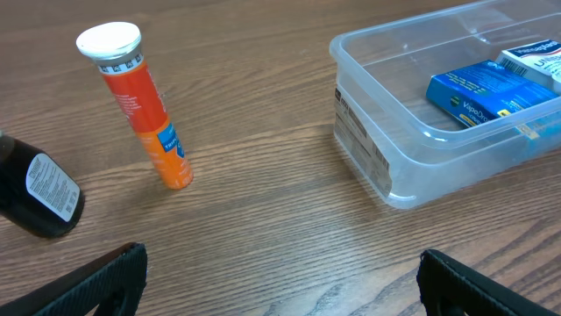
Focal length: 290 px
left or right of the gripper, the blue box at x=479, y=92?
Right, judging by the image.
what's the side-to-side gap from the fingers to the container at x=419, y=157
Best guess: 93 millimetres to the right.
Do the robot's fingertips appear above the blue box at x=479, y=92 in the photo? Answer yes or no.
No.
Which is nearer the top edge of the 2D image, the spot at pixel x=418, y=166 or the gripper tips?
The spot at pixel x=418, y=166 is nearer the top of the 2D image than the gripper tips.
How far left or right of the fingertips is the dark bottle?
About 173 millimetres to the left.
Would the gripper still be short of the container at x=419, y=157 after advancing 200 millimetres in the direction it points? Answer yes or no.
No
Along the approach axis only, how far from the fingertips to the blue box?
Estimated 209 millimetres.
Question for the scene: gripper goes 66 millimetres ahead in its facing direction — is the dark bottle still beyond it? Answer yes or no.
Yes
